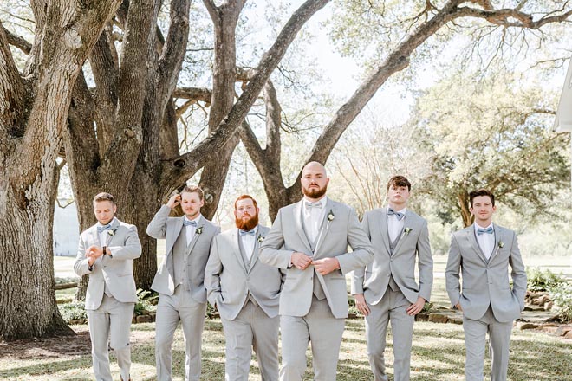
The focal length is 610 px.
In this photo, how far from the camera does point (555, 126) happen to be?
11.1 meters

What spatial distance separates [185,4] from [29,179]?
4913 millimetres

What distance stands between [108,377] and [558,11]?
14431 mm

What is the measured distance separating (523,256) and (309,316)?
51310 mm

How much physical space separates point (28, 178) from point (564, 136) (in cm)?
2176

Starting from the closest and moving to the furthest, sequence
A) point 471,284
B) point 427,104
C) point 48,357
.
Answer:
point 471,284 < point 48,357 < point 427,104

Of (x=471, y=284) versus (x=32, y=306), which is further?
(x=32, y=306)

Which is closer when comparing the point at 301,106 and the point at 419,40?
the point at 419,40

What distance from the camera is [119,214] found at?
1055 centimetres

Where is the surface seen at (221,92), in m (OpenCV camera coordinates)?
(-1.38, -2.11, 13.15)

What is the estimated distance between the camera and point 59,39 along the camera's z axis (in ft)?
26.4

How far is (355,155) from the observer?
28.9m

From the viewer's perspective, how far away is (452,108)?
26047 mm

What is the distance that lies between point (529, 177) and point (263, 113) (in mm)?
14453

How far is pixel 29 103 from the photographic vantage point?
26.7ft

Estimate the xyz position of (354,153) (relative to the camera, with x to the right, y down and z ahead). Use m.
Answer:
(3.24, -1.73, 28.89)

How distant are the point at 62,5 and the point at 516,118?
18797mm

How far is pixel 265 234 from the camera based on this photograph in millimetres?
5449

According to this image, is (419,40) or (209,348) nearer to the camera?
(209,348)

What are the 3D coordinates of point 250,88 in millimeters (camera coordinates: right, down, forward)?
(-690, -1954, 11781)

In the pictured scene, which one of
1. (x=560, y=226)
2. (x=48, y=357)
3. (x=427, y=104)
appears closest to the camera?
(x=48, y=357)

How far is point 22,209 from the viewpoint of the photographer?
27.3ft

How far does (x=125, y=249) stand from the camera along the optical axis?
5.72 m
